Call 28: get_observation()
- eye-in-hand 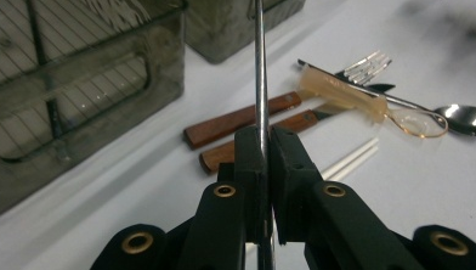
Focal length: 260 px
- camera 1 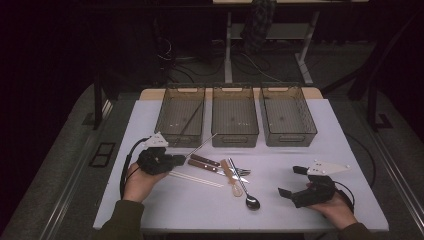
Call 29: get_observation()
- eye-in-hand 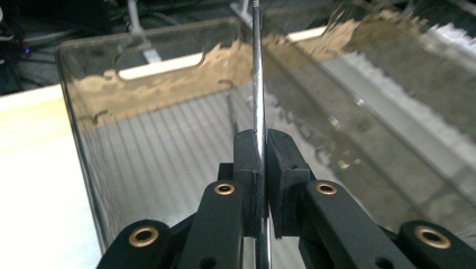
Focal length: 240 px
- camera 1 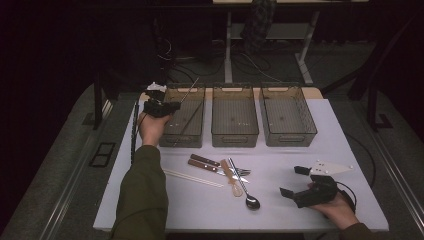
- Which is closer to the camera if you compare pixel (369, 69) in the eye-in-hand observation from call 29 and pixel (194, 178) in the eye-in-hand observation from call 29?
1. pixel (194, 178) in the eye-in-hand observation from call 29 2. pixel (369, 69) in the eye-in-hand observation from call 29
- 1
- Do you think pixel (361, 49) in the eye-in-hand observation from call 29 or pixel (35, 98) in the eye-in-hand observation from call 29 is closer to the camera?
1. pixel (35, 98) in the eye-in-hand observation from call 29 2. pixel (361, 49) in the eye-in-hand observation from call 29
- 1
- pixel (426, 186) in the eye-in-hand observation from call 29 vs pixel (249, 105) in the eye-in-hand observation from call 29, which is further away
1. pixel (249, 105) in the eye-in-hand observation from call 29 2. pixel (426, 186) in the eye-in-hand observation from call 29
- 1
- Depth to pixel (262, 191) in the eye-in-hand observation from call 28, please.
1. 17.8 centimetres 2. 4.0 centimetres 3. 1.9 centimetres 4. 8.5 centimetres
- 4
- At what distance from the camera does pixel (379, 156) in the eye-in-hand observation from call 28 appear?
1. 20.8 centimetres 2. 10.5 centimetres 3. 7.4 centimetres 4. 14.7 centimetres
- 1
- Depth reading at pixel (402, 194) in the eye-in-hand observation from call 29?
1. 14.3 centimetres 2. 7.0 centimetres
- 1
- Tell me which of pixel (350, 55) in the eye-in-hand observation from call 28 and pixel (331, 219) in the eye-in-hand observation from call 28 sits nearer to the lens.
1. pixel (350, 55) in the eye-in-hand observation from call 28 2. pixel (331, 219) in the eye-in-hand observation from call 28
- 2
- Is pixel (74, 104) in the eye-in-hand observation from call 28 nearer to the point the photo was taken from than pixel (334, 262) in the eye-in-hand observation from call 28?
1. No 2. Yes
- 1
